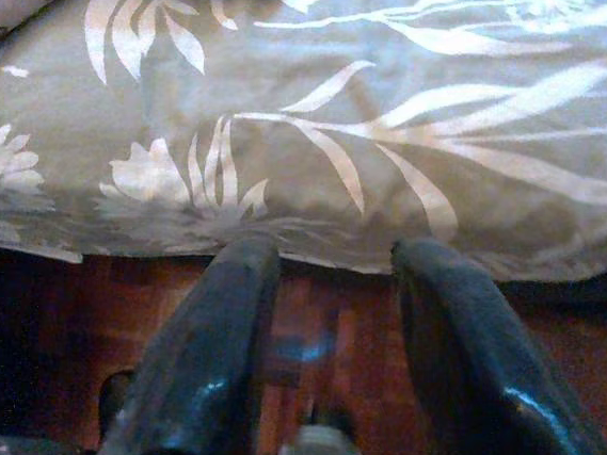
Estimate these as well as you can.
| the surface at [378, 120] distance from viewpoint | 291 mm |
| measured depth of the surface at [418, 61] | 290 mm |
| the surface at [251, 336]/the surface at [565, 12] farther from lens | the surface at [565, 12] |
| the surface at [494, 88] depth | 289 mm |
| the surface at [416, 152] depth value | 295 mm |
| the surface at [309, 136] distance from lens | 295 mm |
